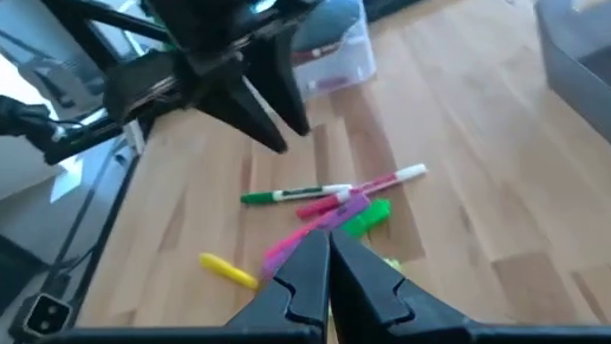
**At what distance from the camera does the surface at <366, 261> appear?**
about 0.083 m

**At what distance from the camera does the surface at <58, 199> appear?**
about 2.697 m

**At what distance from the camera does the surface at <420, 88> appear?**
about 0.471 m

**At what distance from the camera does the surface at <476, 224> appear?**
about 0.320 m

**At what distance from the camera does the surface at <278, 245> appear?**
about 0.387 m

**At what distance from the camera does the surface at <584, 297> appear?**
about 0.253 m

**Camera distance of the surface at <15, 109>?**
about 0.680 m

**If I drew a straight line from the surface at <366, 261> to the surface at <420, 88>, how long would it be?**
about 0.425 m

